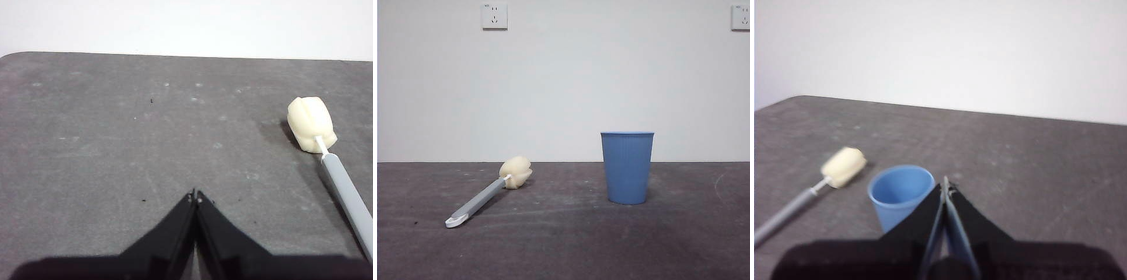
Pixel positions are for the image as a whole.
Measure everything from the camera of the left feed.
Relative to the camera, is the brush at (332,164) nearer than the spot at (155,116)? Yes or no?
Yes.
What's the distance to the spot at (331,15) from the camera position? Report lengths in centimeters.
69.4
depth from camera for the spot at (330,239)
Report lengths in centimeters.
25.9
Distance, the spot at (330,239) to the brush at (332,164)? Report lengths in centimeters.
9.4
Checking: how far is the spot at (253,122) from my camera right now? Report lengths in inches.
17.6
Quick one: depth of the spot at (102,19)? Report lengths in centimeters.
66.6
